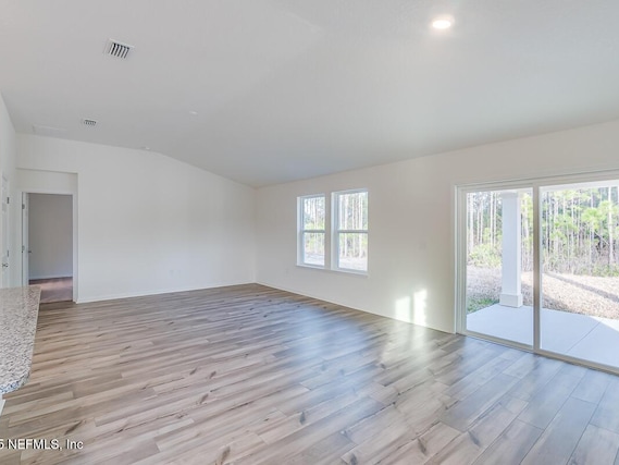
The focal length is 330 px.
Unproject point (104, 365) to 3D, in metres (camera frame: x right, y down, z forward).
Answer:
(-2.09, 1.36, 3.36)

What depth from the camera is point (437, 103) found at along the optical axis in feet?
10.8

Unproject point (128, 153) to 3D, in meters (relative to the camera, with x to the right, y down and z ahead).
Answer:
(-3.67, -1.61, 6.68)

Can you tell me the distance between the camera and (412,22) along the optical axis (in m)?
2.27

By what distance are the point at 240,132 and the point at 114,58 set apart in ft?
6.56

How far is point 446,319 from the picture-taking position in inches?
175

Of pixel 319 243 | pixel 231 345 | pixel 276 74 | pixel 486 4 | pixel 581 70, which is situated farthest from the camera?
pixel 319 243

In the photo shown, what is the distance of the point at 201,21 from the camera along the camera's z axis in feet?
8.34

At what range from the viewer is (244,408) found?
100 inches

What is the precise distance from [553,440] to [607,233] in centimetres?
225

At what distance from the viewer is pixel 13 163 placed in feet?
17.2

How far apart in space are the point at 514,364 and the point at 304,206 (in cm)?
480

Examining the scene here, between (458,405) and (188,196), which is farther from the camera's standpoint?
(188,196)

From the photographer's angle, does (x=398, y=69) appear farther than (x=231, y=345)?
No

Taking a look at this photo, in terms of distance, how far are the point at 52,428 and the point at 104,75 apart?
3.28m

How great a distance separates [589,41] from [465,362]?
2.93 m

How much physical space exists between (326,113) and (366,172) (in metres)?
1.89

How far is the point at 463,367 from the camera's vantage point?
3.29 m

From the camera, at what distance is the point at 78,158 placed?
243 inches

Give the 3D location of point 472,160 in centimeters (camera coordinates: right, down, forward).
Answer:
(209, -92, 419)

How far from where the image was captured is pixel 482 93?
3.00 metres

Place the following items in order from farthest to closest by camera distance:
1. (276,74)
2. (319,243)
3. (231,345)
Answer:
(319,243) > (231,345) > (276,74)

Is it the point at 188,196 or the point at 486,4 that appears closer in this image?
the point at 486,4
